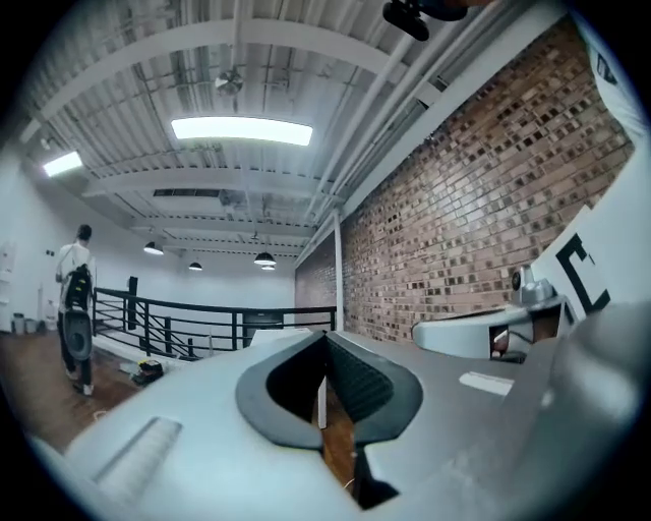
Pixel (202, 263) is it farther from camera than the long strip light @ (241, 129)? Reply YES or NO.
YES
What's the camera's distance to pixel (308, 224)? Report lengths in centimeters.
That's 411.9 centimeters.
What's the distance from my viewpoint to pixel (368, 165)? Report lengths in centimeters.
Somewhere near 200.6 centimeters.
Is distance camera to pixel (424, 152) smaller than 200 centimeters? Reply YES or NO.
YES
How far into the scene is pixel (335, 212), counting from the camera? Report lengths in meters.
Estimated at 2.440 meters.
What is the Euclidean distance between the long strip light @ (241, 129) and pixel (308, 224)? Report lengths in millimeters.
About 3224 millimeters.
